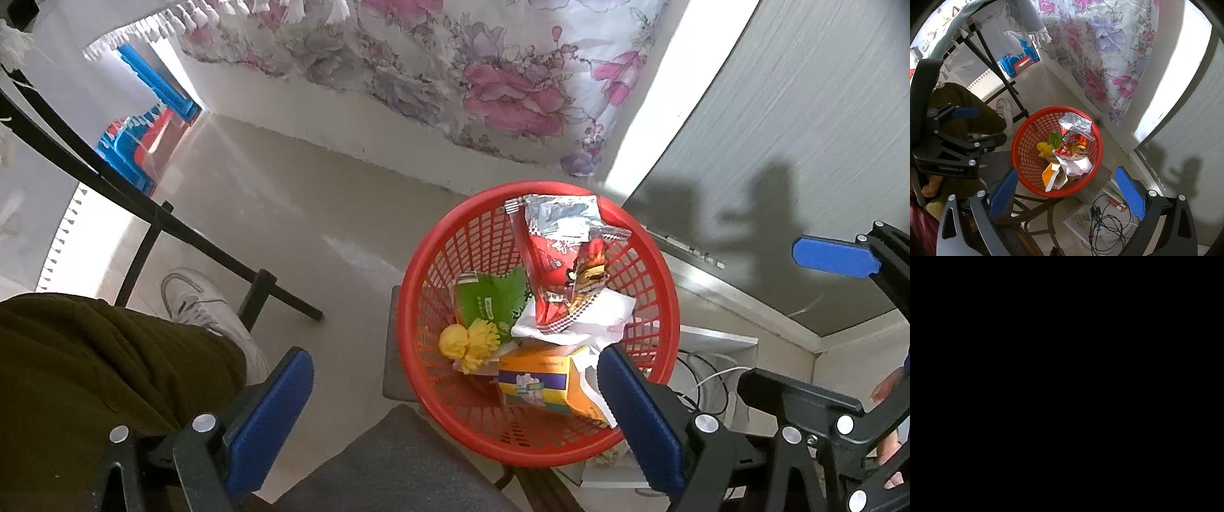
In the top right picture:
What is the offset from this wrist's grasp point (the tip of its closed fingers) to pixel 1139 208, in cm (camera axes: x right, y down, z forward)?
(5.0, 1.6, -6.7)

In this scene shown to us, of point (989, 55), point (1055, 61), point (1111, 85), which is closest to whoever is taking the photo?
point (1111, 85)

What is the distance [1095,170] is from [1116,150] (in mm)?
464

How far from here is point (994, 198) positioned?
0.062 m

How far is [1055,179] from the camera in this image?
264mm

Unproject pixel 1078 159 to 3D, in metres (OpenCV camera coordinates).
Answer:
(0.026, 0.061, 0.289)

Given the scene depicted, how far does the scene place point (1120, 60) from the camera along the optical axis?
175mm

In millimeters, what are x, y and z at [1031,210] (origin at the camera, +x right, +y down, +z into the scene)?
(-101, 211, 272)

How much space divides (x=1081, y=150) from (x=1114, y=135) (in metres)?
0.414

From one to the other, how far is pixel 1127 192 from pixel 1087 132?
17.6cm

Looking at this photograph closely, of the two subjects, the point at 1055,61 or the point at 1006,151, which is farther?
the point at 1055,61

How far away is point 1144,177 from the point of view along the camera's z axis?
49.8 cm

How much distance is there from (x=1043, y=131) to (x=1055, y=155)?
3.82 inches

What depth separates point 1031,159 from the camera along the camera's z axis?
332mm

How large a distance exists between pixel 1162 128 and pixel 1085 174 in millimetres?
284

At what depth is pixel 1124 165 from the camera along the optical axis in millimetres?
588

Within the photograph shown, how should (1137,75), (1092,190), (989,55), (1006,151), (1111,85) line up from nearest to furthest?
(1137,75) → (1111,85) → (1006,151) → (1092,190) → (989,55)

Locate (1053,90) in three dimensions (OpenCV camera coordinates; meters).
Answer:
(-0.107, -0.335, 0.895)

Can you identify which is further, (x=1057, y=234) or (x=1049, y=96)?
(x=1049, y=96)

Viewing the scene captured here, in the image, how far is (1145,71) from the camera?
0.723 ft

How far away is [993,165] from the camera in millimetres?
269

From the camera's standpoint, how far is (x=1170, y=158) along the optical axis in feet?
1.025

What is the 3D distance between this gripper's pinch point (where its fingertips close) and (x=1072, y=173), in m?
0.146

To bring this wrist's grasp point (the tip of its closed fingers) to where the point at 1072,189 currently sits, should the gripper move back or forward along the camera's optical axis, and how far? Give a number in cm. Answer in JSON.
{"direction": "forward", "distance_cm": 8.4}

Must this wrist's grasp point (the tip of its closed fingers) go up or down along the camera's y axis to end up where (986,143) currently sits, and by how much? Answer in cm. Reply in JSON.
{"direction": "up", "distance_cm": 2.5}

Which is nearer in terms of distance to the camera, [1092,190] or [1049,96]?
[1092,190]

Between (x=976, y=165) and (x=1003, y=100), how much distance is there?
2.033 feet
